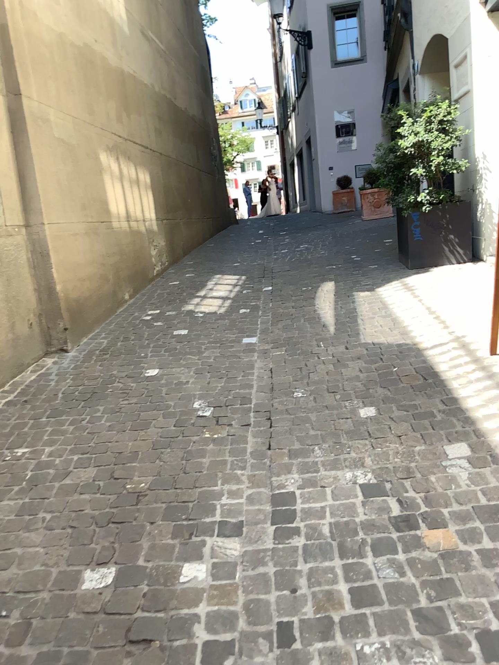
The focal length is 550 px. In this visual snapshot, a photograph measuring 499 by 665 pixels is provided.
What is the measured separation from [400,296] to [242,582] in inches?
127

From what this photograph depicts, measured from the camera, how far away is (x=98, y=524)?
218 centimetres

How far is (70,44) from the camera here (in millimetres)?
4824

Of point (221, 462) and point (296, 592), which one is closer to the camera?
point (296, 592)

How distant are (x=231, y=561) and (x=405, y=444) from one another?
0.98 meters

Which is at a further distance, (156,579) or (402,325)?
(402,325)

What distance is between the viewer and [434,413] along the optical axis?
2.70 metres

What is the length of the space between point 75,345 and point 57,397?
1.01m

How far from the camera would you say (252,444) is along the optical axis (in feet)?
8.84

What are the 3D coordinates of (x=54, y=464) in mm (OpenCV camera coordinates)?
(-933, 640, 2641)

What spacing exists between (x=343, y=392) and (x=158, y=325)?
2120 millimetres

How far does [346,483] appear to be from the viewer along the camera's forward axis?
2.28 m

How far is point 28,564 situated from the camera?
2.01 metres

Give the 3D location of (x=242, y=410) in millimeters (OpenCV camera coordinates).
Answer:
(-48, 440, 3053)

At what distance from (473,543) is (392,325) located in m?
2.27

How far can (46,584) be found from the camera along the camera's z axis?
190cm

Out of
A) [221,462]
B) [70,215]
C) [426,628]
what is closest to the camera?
[426,628]

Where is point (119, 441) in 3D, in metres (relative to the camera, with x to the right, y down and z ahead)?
(-0.66, 0.56, 2.81)

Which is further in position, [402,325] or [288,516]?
[402,325]

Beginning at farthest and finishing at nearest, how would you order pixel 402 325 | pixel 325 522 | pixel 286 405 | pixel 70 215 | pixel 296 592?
1. pixel 70 215
2. pixel 402 325
3. pixel 286 405
4. pixel 325 522
5. pixel 296 592

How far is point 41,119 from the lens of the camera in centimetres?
416

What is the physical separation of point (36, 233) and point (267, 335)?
1823 millimetres

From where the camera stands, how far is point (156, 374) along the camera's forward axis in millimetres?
3650
